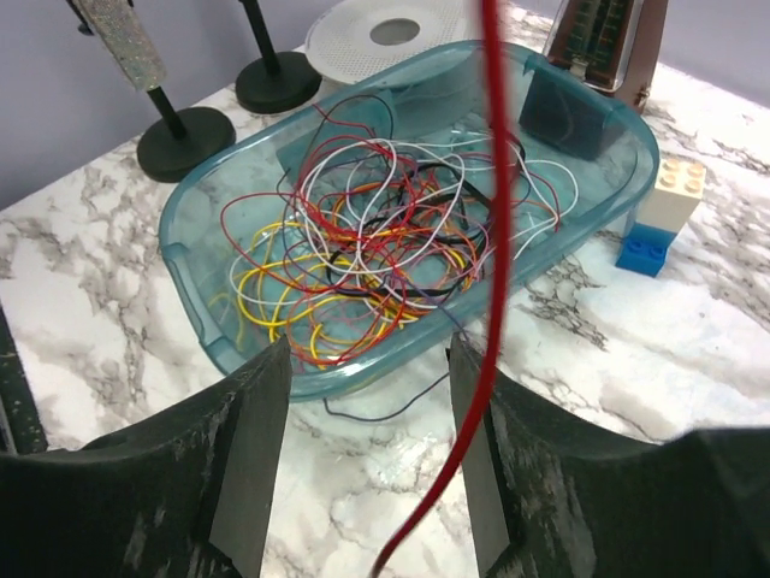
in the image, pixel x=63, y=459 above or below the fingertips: below
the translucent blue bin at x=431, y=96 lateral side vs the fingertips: right
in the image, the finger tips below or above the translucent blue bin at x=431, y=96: below
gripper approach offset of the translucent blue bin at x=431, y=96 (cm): 37
